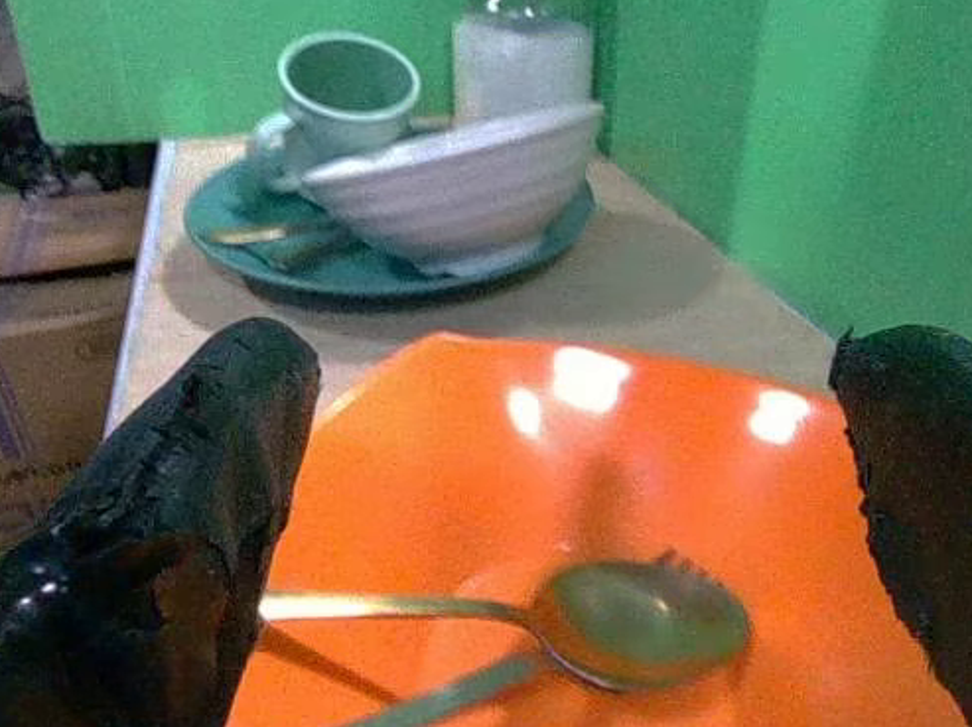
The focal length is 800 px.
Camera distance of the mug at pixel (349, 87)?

Around 46.7 centimetres.

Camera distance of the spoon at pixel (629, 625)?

Around 20.9 centimetres.

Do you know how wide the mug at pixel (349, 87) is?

Looks like 10.2 centimetres.

